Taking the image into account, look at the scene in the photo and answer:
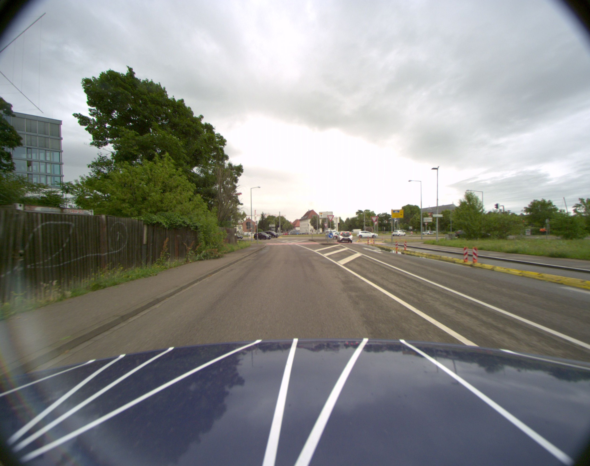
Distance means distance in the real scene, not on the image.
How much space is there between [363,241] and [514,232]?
16.1 meters

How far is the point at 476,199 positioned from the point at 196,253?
103 feet

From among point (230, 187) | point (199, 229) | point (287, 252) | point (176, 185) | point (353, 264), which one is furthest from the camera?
point (230, 187)

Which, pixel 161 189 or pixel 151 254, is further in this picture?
pixel 161 189

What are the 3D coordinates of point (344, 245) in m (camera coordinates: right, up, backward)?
(5.09, -1.08, -22.03)

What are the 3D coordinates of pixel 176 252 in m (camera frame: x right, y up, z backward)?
(-5.91, -0.86, -10.27)

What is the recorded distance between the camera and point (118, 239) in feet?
22.2

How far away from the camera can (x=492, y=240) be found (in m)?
23.1

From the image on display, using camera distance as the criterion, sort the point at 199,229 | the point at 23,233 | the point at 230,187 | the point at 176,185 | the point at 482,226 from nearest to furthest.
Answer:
1. the point at 23,233
2. the point at 199,229
3. the point at 176,185
4. the point at 230,187
5. the point at 482,226

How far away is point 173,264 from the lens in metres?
9.79

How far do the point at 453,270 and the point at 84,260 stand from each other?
1320cm

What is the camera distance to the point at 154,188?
1315 cm

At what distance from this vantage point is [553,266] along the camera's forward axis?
338 inches

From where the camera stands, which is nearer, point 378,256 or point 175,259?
point 175,259

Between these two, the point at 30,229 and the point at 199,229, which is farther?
the point at 199,229

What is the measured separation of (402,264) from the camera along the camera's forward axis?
9.76 metres

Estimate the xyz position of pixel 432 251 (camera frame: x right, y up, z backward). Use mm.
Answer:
(10939, -1266, -16614)

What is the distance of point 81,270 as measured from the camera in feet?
18.1

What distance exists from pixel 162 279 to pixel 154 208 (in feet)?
23.0

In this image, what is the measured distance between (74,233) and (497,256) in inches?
719

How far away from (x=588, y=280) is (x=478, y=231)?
21659 millimetres

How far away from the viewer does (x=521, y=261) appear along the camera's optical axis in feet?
32.5

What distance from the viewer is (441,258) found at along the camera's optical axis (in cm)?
1158
